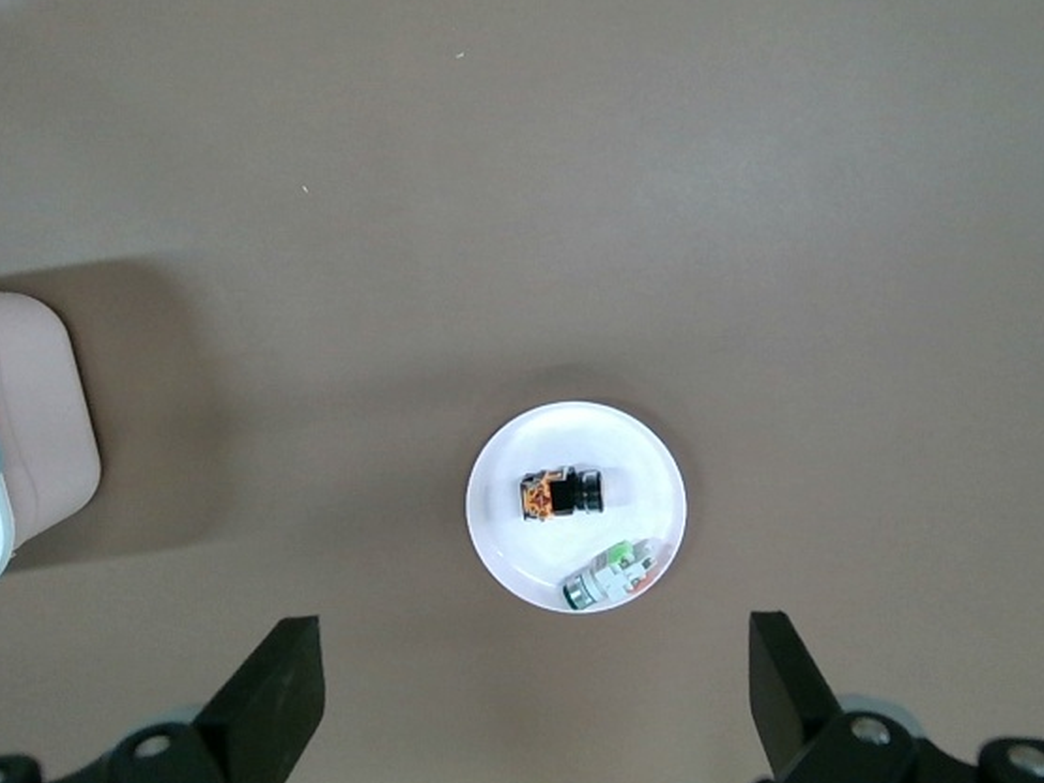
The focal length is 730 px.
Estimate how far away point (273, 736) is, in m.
0.125
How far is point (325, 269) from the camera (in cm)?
60.6
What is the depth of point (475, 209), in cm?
59.4
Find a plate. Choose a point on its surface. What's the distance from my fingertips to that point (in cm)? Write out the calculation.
Where the fingertips would meet: pixel (534, 628), depth ≈ 16.4 cm
Plate: pixel (530, 556), depth ≈ 62.7 cm
Forward = object depth - fingertip depth = 62.7 - 16.4 = 46.3 cm
Right of the fingertips ≈ -3.4 cm
Down from the fingertips ≈ 10.7 cm
Straight-line distance = √(forward² + right² + down²) = √(46.3² + (-3.4)² + 10.7²) = 47.6 cm
